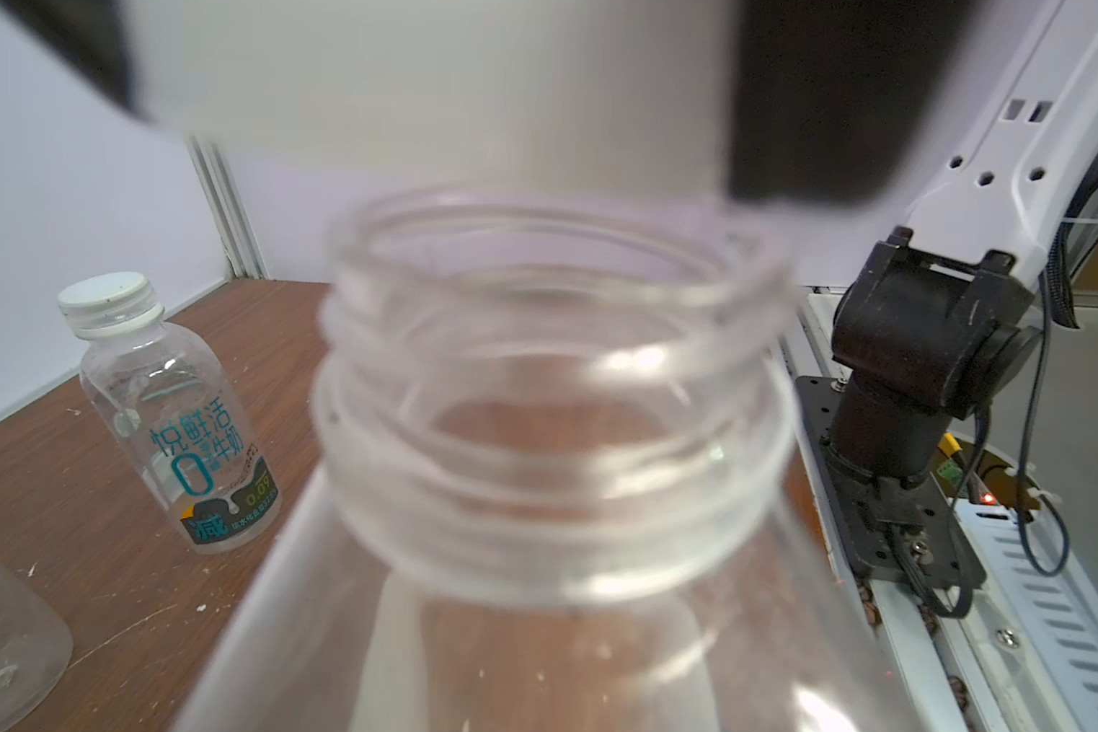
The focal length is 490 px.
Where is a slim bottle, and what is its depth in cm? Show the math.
Location: (174, 428)
Edge pixels: (96, 277), (244, 543)
Apparent span = √((244 − 96)² + (543 − 277)²) = 304 px
Actual span ≈ 16.6 cm
Depth = focal length × actual span / apparent span = 490 × 16.6 / 304 = 26.8 cm
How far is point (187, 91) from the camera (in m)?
0.064
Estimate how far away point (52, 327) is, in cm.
49.2
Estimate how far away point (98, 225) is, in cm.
51.5
